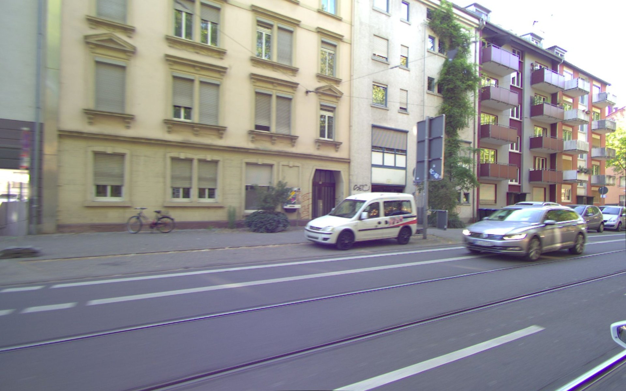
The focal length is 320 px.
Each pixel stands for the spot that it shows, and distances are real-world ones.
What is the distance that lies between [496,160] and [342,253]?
75.2ft

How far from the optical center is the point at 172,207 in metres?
13.7

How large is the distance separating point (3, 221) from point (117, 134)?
12.3 meters

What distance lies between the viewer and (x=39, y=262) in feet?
23.3

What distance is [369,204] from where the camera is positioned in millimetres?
12566

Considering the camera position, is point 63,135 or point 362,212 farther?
point 63,135

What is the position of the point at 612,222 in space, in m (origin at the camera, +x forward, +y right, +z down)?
(20.60, 19.06, 1.49)

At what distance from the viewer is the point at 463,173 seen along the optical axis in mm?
20793

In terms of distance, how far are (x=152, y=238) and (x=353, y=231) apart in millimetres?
6541

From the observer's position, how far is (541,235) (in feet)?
29.3

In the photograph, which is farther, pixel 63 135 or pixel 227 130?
pixel 227 130

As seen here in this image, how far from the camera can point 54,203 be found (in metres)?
11.7

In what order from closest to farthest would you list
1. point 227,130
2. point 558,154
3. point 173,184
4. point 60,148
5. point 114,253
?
point 114,253
point 60,148
point 173,184
point 227,130
point 558,154

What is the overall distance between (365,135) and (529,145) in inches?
743

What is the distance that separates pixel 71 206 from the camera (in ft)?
39.1

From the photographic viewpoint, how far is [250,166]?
15.6m

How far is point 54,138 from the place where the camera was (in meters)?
11.6

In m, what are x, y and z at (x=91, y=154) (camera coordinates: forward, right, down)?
(12.34, -8.61, -1.58)

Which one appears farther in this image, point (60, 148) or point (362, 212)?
point (60, 148)

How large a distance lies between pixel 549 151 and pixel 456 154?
1528 cm

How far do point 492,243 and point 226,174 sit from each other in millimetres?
11021

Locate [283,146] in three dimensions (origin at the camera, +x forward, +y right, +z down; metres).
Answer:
(16.29, -1.60, -2.50)

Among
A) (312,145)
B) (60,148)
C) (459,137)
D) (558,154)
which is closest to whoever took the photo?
(60,148)
